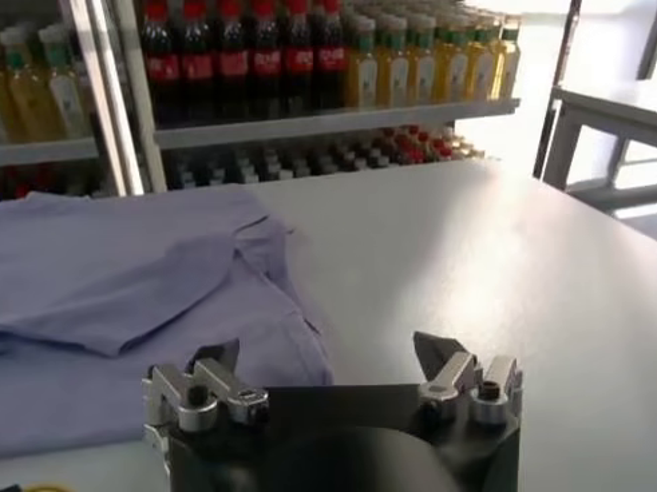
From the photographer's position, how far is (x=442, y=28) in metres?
1.006

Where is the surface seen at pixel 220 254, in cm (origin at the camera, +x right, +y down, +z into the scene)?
(-8.4, 0.7, 34.3)

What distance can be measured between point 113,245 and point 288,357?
7.98 inches

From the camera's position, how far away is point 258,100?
966 millimetres

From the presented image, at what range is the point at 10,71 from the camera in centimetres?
82.7

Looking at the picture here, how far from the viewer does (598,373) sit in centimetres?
25.0

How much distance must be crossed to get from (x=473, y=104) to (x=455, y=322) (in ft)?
3.000

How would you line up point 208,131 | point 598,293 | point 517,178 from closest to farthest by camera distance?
point 598,293
point 517,178
point 208,131

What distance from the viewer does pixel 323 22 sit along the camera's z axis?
0.921m

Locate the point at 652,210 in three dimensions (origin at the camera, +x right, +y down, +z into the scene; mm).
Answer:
(1588, -173, 2200)

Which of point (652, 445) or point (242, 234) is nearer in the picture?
point (652, 445)

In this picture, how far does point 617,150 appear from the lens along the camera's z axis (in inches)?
85.19

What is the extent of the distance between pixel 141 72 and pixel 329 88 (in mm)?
395

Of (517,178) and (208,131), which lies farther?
(208,131)

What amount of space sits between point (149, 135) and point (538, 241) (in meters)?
0.793

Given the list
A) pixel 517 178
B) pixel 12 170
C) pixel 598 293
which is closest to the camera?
pixel 598 293

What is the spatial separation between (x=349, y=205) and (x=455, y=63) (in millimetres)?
753

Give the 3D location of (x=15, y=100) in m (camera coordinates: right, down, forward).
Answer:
(-0.611, -0.283, 0.847)

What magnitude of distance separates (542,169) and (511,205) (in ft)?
2.564

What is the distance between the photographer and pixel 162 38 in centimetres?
85.4

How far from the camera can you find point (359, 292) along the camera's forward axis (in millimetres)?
315

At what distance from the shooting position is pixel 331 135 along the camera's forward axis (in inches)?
50.16

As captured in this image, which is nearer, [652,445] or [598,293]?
[652,445]
